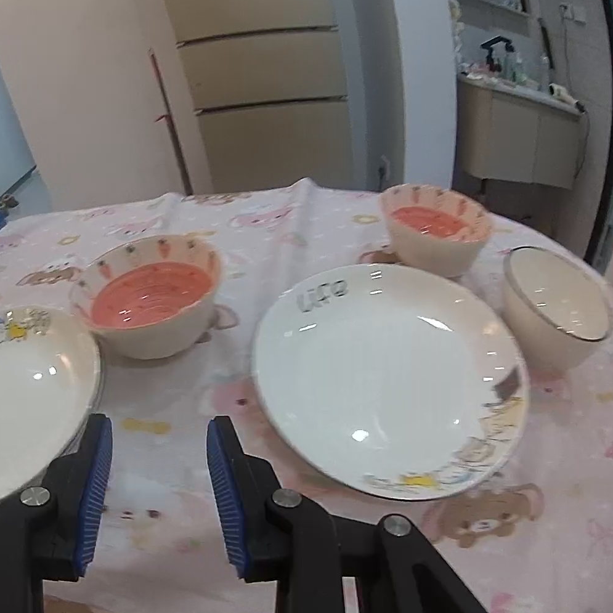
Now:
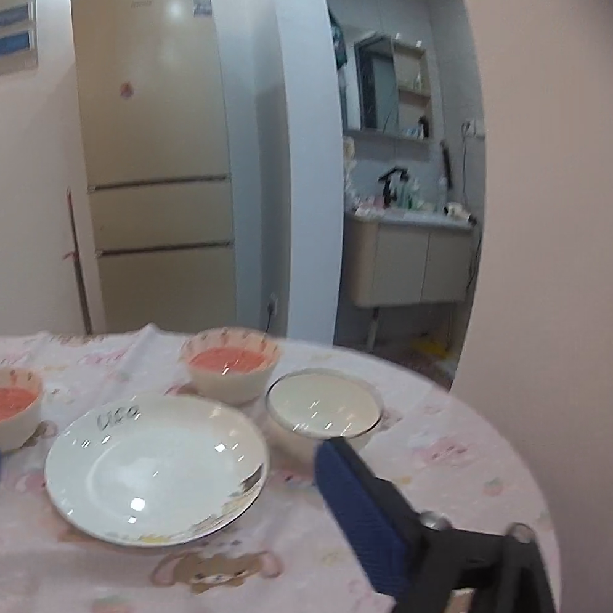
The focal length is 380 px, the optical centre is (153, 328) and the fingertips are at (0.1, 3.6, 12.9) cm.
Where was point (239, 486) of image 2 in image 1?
[491, 394]
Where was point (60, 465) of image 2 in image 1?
[274, 370]
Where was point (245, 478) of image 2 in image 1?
[497, 382]
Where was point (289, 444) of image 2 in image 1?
[532, 339]
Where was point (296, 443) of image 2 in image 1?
[544, 339]
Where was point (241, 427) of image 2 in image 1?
[483, 312]
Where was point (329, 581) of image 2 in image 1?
[575, 521]
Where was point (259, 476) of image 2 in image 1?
[517, 381]
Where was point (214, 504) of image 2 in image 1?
[471, 420]
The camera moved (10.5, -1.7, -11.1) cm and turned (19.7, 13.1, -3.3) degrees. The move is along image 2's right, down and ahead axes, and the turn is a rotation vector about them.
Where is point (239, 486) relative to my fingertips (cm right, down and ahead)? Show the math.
Same point in image 1: (491, 394)
Lens distortion: too large to triangulate
Depth by eye ≈ 30.7 cm
Right of the camera ≈ 7.6 cm
Down from the camera ≈ 13.9 cm
Offset = (right, down, depth) - fingertips = (7.6, 13.9, 30.7) - (0.1, 3.6, 12.9) = (7.5, 10.3, 17.8) cm
Would the fingertips close on that exact spot? no
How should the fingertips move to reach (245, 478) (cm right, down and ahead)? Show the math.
Same point in image 1: (497, 382)
Lens distortion: too large to triangulate
Depth by eye ≈ 31.1 cm
Right of the camera ≈ 8.2 cm
Down from the camera ≈ 13.3 cm
Offset = (right, down, depth) - fingertips = (8.2, 13.3, 31.1) - (0.1, 3.6, 12.9) = (8.1, 9.7, 18.2) cm
Would the fingertips close on that exact spot? no
